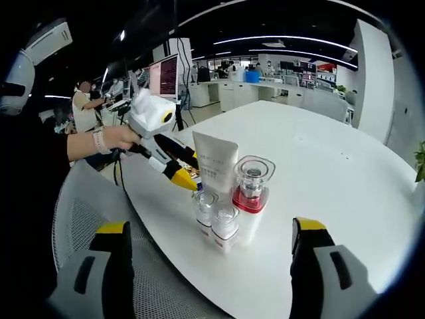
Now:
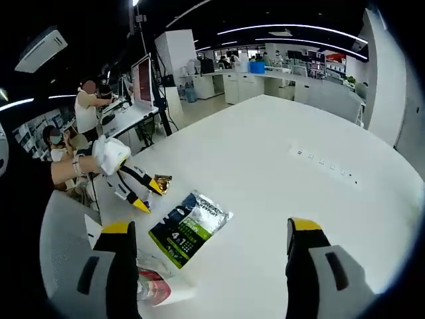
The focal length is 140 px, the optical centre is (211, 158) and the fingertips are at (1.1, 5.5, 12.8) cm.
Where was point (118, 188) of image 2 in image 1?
[156, 153]
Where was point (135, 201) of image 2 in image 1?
[178, 170]
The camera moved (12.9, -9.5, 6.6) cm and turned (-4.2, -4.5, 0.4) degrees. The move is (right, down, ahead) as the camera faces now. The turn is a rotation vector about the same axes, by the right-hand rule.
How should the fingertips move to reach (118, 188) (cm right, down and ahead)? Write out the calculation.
Same point in image 1: (156, 153)
Lens distortion: too large to triangulate
Depth ~ 26.2 cm
Right of the camera ~ -21.0 cm
Down from the camera ~ 6.7 cm
Offset = (right, down, depth) - fingertips = (-21.0, 6.7, 26.2) - (1.1, 5.5, 12.8) = (-22.1, 1.2, 13.4) cm
Between the fingers? no
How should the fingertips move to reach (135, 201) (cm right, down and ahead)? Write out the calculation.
Same point in image 1: (178, 170)
Lens distortion: too large to triangulate
Depth ~ 28.0 cm
Right of the camera ~ -17.5 cm
Down from the camera ~ 9.7 cm
Offset = (right, down, depth) - fingertips = (-17.5, 9.7, 28.0) - (1.1, 5.5, 12.8) = (-18.6, 4.2, 15.2) cm
Between the fingers? no
